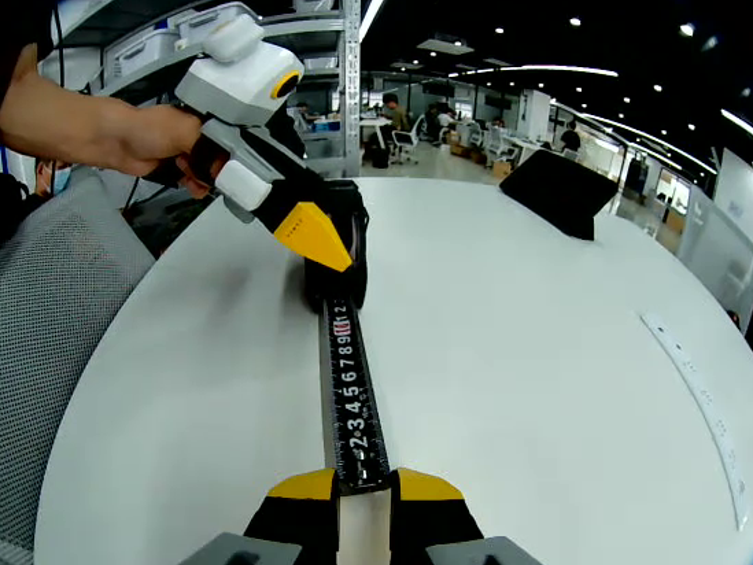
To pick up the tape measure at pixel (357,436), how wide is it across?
2.3 cm
